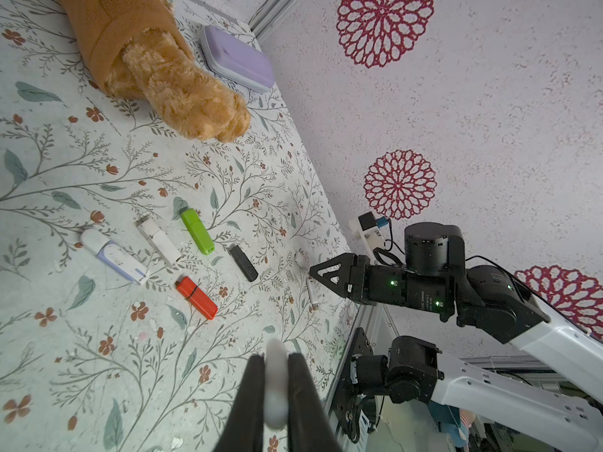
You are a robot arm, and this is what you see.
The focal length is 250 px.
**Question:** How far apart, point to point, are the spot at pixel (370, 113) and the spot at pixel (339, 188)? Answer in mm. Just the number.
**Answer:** 202

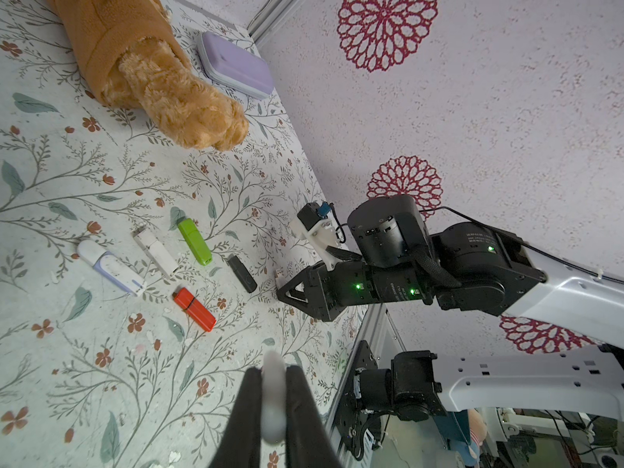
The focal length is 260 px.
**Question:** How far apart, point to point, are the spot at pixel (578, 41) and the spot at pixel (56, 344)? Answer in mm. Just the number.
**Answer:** 872

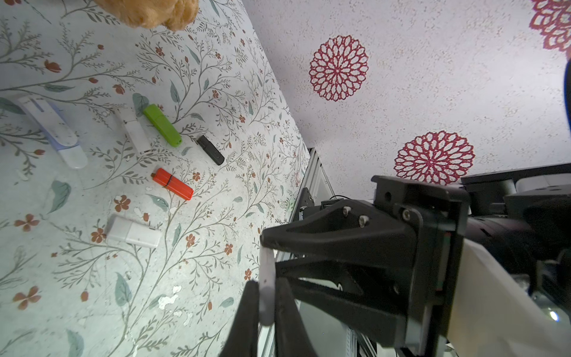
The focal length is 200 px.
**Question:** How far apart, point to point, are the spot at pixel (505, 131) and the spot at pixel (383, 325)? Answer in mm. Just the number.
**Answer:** 822

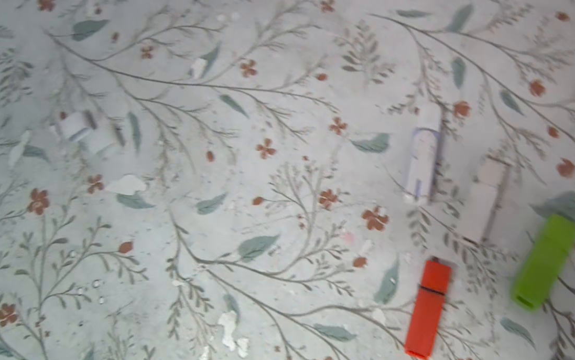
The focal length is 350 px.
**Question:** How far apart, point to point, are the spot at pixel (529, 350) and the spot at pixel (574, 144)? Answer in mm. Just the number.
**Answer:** 129

